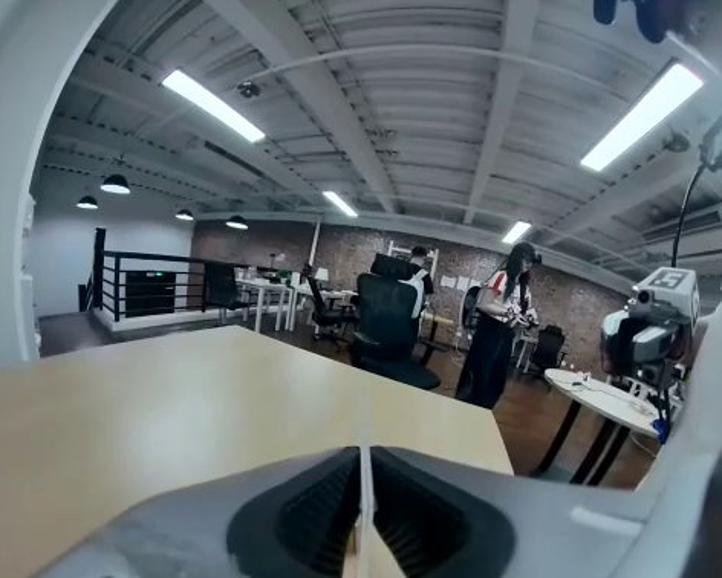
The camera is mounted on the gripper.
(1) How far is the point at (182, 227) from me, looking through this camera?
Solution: That's 476.4 centimeters.
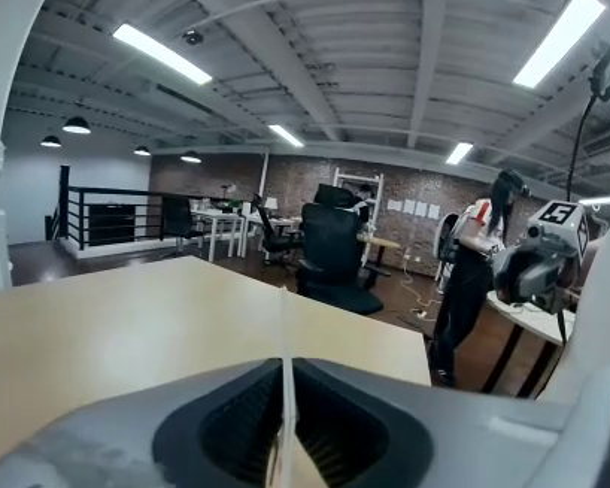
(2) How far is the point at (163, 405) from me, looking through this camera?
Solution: That's 6.1 centimeters.
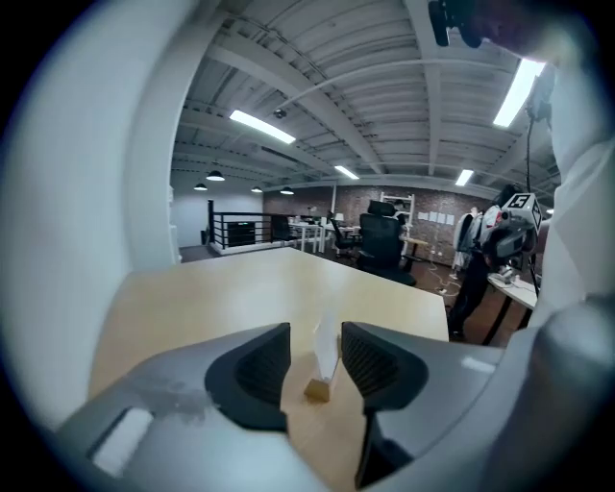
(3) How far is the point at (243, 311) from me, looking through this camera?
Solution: That's 35.1 centimeters.
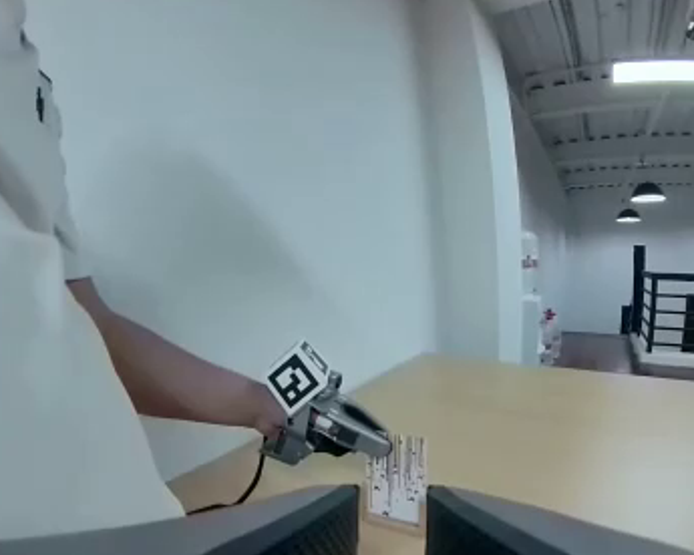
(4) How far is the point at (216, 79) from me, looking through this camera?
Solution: That's 65.6 centimeters.
